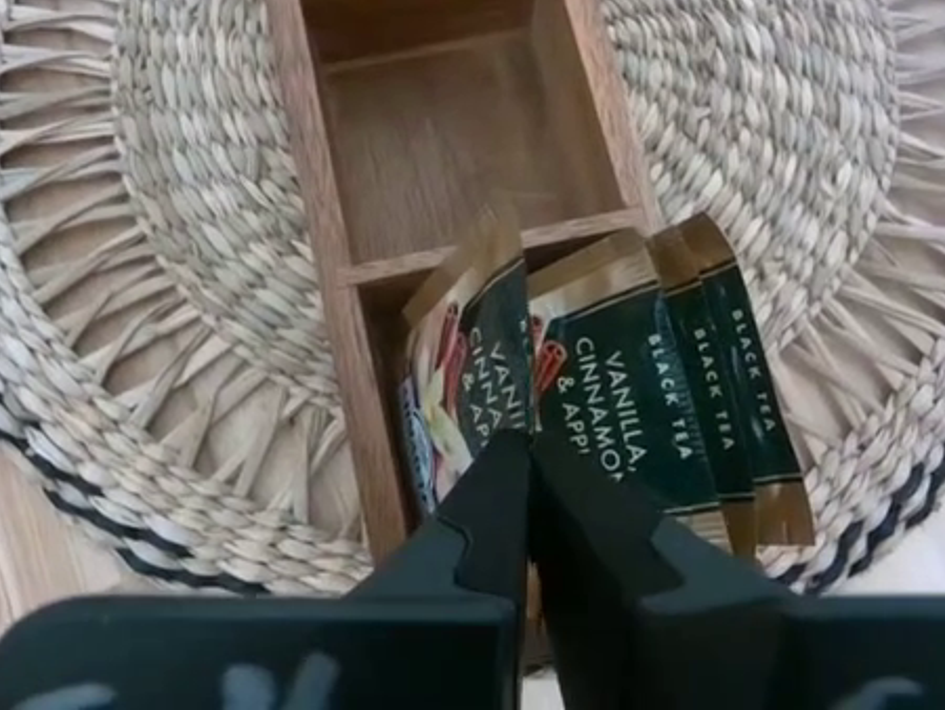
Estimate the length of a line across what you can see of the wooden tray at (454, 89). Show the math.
Real size ≈ 7.6 cm
Edges: (318, 257), (650, 193)
Size in the image = sqrt((650 - 318)^2 + (257 - 193)^2) = 338 px
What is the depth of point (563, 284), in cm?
14.2
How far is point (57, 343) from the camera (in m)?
0.19
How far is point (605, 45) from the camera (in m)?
0.16
